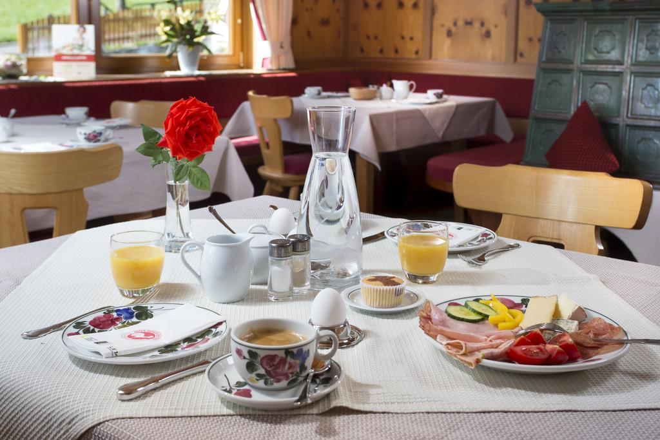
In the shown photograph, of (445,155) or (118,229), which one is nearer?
(118,229)

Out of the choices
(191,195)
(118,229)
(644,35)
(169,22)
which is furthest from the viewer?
(169,22)

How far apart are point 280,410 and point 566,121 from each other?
3.18 m

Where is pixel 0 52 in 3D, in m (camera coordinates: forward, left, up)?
(4.55, 2.10, 1.07)

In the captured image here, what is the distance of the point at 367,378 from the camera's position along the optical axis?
2.68ft

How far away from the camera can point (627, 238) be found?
292cm

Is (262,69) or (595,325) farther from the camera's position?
(262,69)

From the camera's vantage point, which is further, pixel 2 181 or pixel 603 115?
pixel 603 115

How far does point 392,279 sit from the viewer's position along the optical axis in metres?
1.05

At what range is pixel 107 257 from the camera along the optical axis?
1.29 meters

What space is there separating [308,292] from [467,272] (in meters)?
0.30

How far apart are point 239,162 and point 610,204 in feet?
5.34

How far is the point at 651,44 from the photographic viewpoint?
127 inches

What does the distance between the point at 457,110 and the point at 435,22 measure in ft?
6.32

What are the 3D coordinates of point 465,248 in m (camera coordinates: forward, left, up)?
(1.32, -0.25, -0.05)

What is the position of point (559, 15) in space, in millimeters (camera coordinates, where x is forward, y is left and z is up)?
(3525, -1133, 1010)

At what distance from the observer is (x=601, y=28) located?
11.1 feet

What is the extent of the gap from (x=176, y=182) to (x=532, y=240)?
3.02 ft

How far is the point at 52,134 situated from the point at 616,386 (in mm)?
2495

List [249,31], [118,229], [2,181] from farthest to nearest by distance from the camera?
[249,31], [2,181], [118,229]

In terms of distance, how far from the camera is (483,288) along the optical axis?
1131 mm

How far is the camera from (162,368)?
0.84 m

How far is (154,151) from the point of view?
128cm
